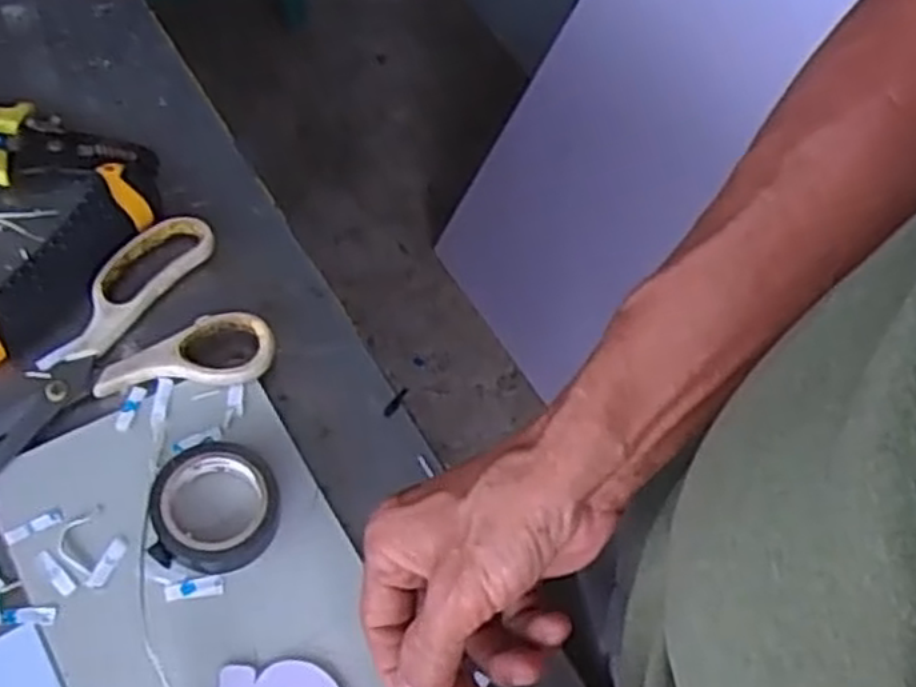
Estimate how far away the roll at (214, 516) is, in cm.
45.8
